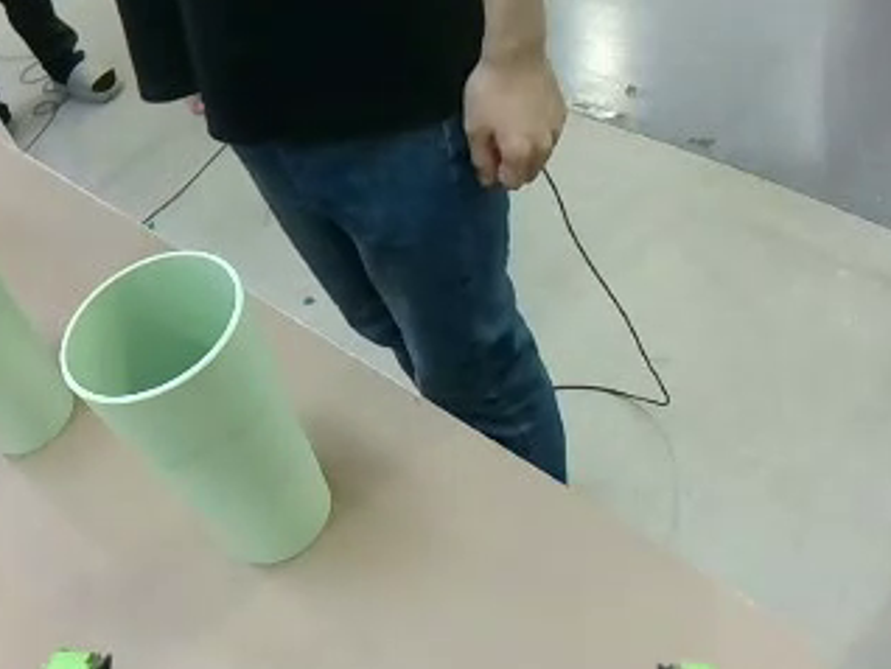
1. Please check if the pale green cup at x=152, y=328's width goes beyond 3.1 cm.
Yes
